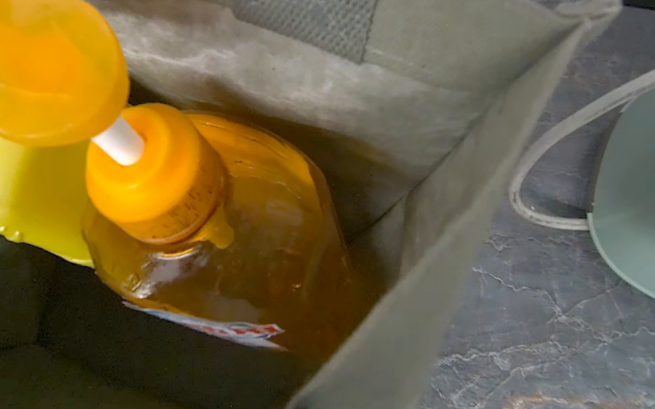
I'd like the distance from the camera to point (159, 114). About 5.0 inches.
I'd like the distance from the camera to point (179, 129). About 5.0 inches.
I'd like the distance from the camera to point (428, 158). About 5.8 inches.
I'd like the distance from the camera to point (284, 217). About 6.0 inches.
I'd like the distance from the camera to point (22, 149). About 6.0 inches.
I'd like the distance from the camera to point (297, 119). About 6.0 inches.
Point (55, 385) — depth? About 11.4 inches.
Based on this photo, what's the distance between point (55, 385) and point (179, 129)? About 9.5 inches.
